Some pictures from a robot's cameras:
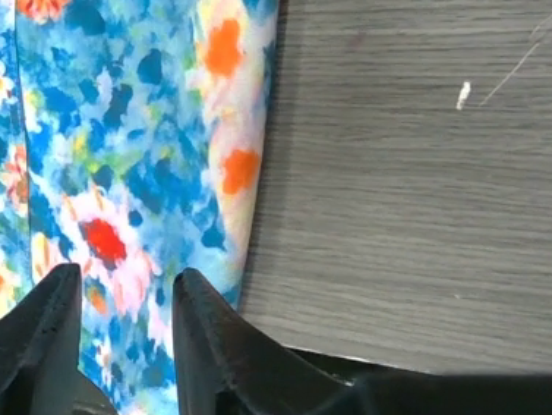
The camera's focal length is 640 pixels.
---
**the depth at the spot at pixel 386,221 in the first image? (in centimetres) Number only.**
22.1

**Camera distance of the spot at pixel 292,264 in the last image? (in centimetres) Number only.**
23.5

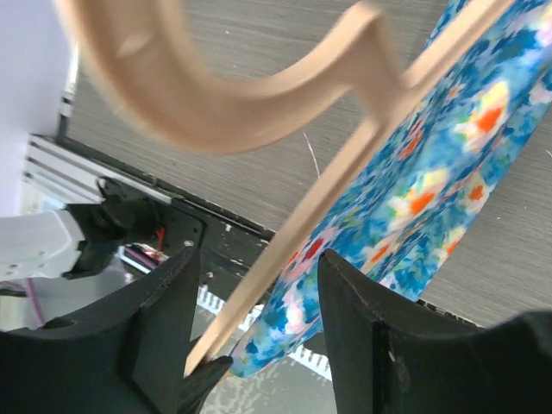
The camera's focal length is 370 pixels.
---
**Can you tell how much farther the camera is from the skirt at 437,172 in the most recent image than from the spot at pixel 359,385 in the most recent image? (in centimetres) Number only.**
11.9

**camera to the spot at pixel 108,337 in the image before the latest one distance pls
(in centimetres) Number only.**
25.5

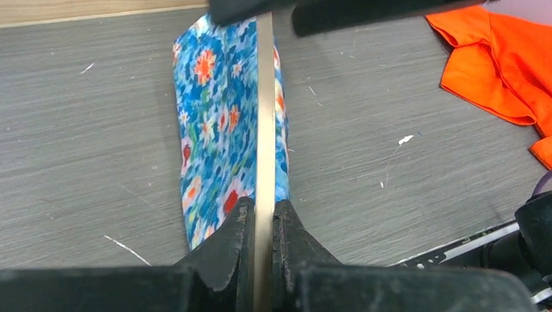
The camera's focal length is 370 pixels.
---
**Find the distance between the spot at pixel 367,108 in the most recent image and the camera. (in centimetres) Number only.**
54.6

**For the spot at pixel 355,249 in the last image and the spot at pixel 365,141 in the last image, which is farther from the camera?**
spot at pixel 365,141 in the last image

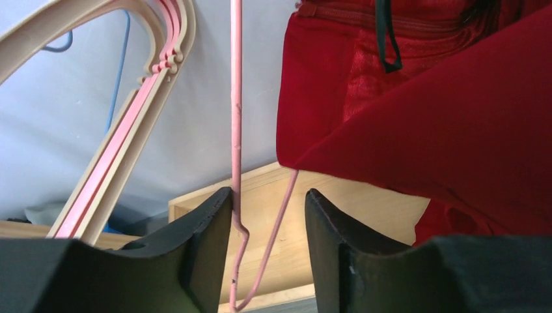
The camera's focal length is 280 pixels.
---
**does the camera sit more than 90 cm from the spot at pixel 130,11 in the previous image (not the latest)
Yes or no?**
no

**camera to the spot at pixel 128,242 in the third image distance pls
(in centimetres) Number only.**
38.1

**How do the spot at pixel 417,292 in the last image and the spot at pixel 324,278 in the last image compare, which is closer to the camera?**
spot at pixel 417,292 in the last image

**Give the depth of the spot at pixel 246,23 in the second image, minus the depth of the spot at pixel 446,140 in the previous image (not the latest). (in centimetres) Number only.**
-7.4

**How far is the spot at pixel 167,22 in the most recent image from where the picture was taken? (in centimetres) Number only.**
26.4

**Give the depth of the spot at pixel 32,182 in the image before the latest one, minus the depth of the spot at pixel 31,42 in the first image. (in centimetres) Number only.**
17.9

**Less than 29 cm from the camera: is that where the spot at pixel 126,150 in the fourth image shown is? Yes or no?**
yes

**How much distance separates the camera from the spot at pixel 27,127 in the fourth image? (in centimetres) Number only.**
37.5

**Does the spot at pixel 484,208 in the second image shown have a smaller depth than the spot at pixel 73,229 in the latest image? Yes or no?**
no

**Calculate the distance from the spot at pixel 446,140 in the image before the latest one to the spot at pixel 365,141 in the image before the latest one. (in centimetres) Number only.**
12.5

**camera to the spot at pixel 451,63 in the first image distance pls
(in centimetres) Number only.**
20.0

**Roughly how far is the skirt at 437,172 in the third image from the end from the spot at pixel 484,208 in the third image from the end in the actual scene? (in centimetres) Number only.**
20.0

